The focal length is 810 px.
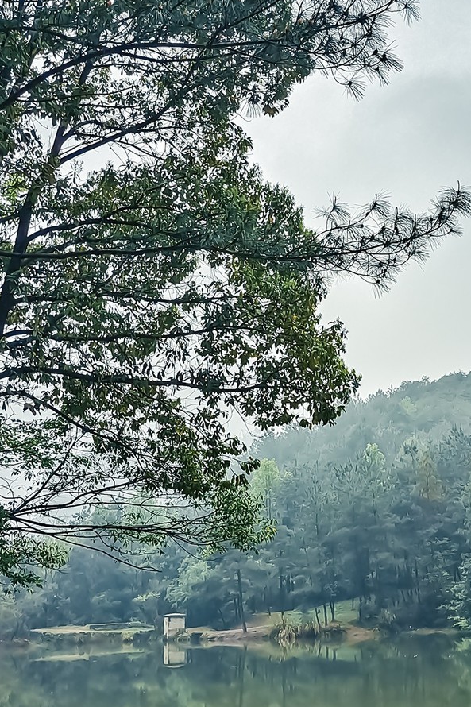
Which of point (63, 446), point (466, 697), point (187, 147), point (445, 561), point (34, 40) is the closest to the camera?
point (34, 40)

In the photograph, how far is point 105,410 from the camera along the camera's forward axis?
8007 millimetres

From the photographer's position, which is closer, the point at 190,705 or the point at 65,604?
the point at 190,705

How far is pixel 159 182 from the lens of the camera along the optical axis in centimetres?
731

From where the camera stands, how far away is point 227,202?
6444 mm

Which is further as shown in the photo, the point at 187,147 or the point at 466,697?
the point at 466,697

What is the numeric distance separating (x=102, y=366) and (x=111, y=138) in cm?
216

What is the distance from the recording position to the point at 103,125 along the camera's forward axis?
22.0ft

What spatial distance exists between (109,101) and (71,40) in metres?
2.23

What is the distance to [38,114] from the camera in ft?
20.1

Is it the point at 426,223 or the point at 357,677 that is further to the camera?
the point at 357,677

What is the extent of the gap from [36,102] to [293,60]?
191 cm

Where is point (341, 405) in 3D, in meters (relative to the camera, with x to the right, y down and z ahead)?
(1.01, 0.49, 7.69)

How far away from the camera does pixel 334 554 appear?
4957cm

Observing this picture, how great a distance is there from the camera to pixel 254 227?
18.6 feet

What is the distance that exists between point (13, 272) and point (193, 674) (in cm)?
3034

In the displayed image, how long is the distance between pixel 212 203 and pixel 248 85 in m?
1.15

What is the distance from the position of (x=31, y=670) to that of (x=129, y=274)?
3495cm

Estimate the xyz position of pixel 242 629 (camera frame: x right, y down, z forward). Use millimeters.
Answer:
(491, 17178, 50833)

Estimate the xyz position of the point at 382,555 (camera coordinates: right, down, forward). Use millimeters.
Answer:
(8686, 11875, 47581)

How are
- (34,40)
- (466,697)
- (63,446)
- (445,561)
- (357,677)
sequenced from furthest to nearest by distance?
(445,561), (357,677), (466,697), (63,446), (34,40)

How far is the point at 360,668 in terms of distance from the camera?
100 feet

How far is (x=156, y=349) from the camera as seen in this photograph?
7.33 meters
